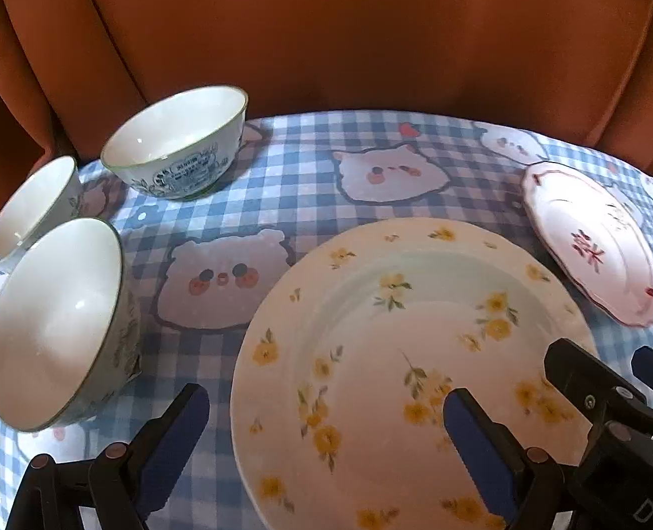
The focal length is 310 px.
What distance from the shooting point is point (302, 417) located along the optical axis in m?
0.126

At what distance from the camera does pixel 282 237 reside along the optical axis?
219 mm

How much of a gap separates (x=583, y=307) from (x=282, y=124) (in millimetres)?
337

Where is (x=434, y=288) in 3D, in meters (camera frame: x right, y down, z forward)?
(0.063, 0.013, 0.173)

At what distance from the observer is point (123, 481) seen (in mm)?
49

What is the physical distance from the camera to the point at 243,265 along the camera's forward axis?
0.206 meters

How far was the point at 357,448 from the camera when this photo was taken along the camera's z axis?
12.9 centimetres

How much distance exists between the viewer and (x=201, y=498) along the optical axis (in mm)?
120

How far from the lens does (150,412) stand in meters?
0.147

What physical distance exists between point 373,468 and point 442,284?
10.9cm

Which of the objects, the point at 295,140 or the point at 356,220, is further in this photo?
the point at 295,140

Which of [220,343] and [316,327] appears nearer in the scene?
[316,327]

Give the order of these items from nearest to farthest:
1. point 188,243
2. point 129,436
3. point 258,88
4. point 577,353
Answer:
point 577,353 → point 129,436 → point 188,243 → point 258,88

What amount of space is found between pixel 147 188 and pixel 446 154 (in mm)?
272

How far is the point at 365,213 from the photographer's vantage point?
232 mm

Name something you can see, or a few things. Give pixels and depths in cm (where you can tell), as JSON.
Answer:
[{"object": "orange curtain", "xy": [321, 29]}, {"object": "bench", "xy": [301, 178], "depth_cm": 25.7}, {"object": "yellow-flowered plate", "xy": [401, 383], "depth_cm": 15.0}]

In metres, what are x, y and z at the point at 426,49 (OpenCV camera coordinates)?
(0.103, -0.231, 0.253)

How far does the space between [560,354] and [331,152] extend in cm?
24.7
